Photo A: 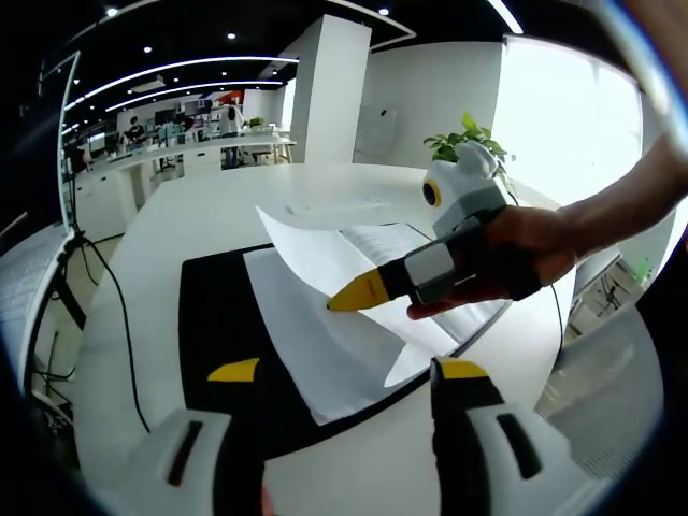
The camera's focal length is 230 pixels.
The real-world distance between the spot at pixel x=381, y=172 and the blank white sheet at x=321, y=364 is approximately 104 cm.
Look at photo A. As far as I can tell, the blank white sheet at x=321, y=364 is 21 cm from the camera.
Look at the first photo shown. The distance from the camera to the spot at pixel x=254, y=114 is 565 cm.
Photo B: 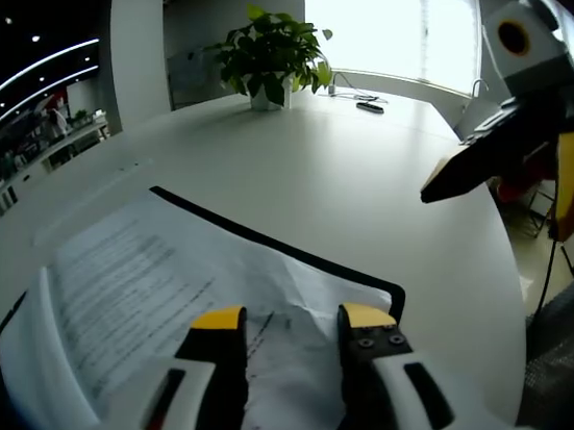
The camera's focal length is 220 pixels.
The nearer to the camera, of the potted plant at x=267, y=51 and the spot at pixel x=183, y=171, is the spot at pixel x=183, y=171.
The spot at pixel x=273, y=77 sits 51 cm from the camera.
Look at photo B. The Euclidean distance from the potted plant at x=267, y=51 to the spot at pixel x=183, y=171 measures 44 cm.
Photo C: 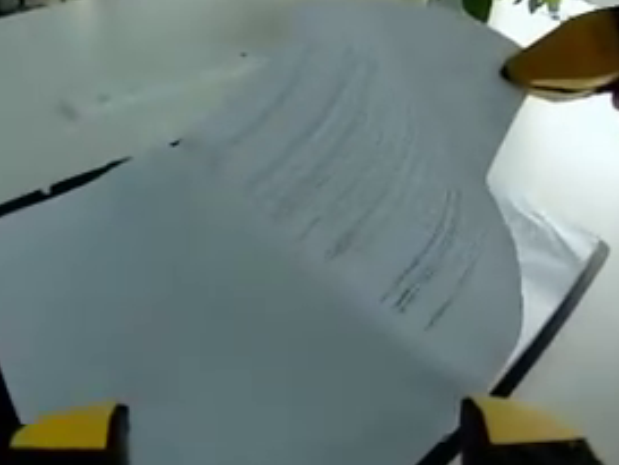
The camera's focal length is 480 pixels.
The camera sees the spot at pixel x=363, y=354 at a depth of 24 cm.
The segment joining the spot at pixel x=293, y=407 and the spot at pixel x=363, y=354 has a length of 5 cm.
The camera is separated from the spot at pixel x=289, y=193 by 33 cm.
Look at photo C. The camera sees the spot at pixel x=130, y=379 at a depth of 22 cm.
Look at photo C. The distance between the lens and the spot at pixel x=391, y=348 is 24 cm.
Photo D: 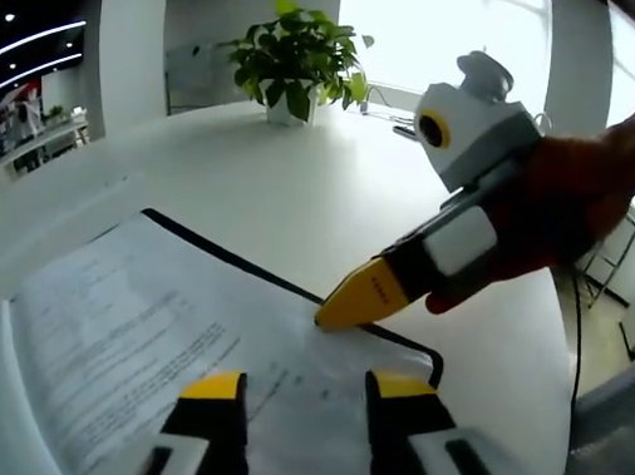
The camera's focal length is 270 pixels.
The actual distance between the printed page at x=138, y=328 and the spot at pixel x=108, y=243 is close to 12 cm.
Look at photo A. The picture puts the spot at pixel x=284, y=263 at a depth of 35 cm.
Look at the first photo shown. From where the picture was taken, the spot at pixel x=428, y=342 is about 24 cm away.
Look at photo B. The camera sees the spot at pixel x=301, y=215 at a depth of 21 cm.
